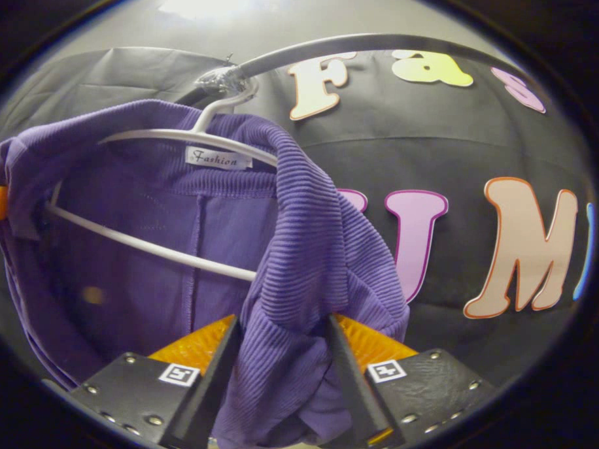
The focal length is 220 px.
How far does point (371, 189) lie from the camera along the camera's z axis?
16.18 inches

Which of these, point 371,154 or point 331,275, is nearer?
point 331,275

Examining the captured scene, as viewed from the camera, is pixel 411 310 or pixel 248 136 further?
pixel 411 310

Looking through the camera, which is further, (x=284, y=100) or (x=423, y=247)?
(x=284, y=100)

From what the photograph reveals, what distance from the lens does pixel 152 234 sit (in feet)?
0.429

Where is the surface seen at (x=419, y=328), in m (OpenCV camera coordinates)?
(0.258, 0.242, 0.335)

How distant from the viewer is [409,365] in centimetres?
5.6

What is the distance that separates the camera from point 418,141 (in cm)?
35.0

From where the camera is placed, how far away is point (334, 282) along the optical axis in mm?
130

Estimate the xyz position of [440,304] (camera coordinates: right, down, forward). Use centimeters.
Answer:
(28.6, 17.5, 31.9)

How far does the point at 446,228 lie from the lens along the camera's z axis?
1.060 ft

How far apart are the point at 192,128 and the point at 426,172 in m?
0.395

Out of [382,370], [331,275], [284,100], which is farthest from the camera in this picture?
[284,100]

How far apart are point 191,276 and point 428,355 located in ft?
0.539

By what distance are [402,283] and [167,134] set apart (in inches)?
17.93

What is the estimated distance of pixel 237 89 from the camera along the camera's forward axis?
0.455ft

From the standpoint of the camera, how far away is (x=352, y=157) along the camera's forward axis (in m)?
0.437

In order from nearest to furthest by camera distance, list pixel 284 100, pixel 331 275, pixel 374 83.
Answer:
pixel 331 275, pixel 374 83, pixel 284 100

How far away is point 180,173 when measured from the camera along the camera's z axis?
14.3cm

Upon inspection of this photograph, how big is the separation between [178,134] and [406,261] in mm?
423

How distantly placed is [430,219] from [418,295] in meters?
0.171

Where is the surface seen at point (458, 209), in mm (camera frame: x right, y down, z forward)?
(299, -34, 307)

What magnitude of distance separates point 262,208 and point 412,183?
33.1 centimetres
